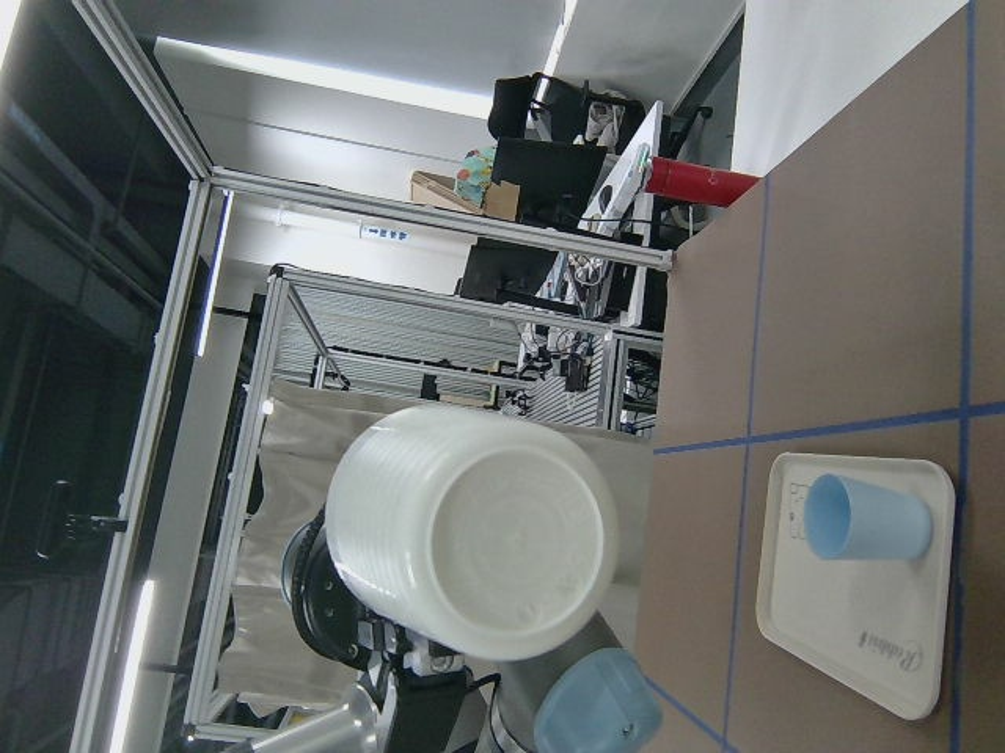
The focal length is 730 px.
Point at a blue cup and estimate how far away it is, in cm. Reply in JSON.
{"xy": [856, 518], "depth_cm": 60.7}
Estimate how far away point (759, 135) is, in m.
1.364
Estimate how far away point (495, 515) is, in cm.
23.8
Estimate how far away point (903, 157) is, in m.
0.753
